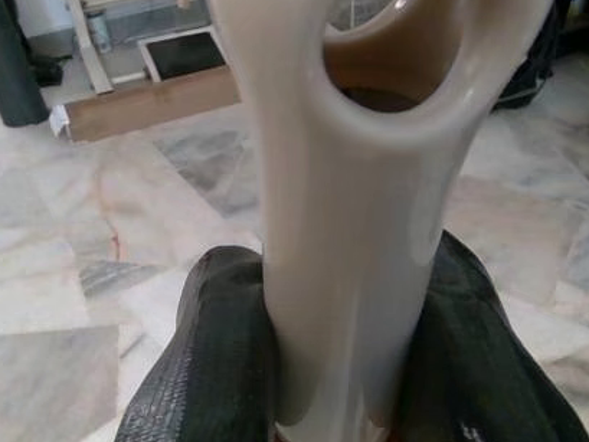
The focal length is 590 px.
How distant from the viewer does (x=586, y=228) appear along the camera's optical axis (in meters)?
1.231

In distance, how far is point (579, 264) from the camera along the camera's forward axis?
3.784 ft

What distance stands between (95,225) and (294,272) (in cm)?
131.9

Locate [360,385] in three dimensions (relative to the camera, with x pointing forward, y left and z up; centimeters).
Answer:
(7.9, -0.9, -2.2)

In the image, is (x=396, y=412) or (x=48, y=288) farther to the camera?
(x=48, y=288)

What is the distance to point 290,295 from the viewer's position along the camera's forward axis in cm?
7.0

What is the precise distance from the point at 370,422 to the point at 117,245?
1234 mm

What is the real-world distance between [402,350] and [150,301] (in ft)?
3.613

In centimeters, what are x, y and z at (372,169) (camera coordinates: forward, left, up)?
(6.2, -0.8, 0.5)

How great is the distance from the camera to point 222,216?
4.300 feet

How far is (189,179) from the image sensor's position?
1.426 m

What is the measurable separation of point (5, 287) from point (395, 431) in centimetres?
124.6

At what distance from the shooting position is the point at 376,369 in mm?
77

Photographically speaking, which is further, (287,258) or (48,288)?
(48,288)

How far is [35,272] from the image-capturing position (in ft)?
3.949

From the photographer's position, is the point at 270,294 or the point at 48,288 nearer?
the point at 270,294

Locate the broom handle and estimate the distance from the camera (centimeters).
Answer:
(360, 185), 6.2 centimeters

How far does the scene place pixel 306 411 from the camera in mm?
83
